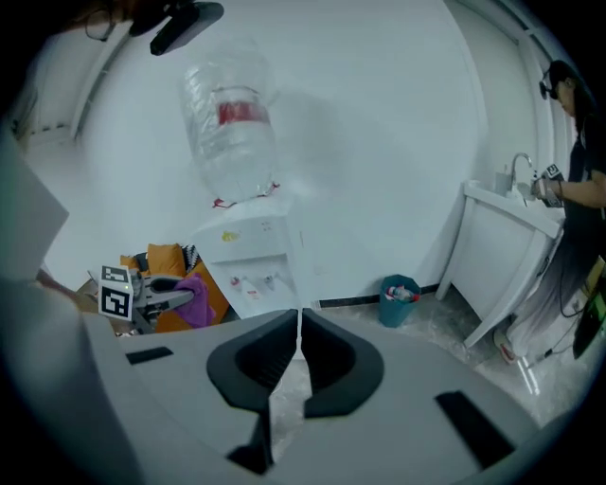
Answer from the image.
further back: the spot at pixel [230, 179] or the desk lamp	can't see any desk lamp
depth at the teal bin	65.9 cm
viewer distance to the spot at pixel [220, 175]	31.7 cm
